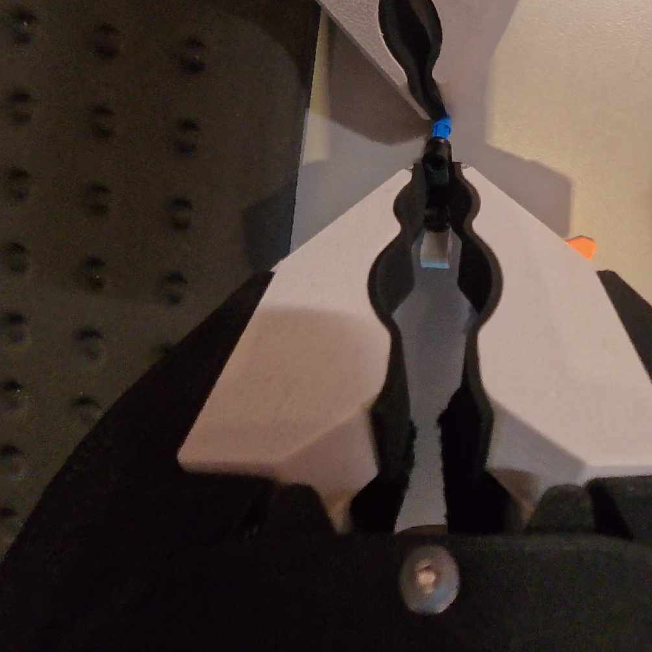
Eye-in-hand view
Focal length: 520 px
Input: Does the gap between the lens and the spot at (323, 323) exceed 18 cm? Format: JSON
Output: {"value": false}
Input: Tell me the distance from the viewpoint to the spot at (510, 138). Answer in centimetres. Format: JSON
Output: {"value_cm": 14}
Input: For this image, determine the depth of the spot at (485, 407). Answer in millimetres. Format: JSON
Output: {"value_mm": 71}
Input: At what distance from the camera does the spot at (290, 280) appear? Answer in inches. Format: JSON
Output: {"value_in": 4}
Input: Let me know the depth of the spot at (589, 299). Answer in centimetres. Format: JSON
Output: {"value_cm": 8}
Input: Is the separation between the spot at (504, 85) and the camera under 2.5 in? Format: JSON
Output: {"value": false}
